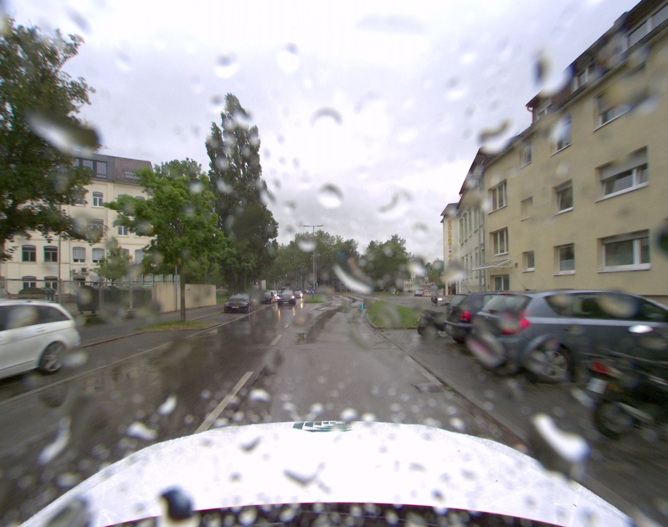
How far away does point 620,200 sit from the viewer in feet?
42.6

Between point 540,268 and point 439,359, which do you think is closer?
point 439,359

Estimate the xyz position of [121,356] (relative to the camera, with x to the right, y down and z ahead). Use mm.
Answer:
(-5286, 2281, 8424)

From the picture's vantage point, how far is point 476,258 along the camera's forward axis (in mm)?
27427

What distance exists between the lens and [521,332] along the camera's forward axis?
574cm

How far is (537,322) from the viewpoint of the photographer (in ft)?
18.8

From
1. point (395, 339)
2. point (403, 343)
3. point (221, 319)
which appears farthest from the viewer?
point (221, 319)

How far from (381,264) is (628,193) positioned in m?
57.4

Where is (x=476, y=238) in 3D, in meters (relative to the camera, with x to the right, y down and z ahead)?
(10.63, -1.82, 27.49)

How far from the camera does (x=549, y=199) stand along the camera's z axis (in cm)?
1684

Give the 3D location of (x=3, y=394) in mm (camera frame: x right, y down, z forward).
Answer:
(-5314, 2073, 5317)

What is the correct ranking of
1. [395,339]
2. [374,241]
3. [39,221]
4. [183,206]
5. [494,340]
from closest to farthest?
[494,340], [395,339], [39,221], [183,206], [374,241]

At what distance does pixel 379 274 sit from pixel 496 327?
2759 inches

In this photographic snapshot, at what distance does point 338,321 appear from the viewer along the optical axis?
1618 centimetres

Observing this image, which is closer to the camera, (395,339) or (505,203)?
(395,339)

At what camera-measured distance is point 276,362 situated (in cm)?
713

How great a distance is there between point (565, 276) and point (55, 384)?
58.2ft

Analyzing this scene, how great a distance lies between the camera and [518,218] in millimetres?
19332

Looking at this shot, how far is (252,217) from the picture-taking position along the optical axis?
6115cm

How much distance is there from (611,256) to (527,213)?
5627mm

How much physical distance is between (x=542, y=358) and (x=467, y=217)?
2911cm

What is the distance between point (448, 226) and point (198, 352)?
2022 inches

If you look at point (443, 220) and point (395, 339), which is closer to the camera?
point (395, 339)
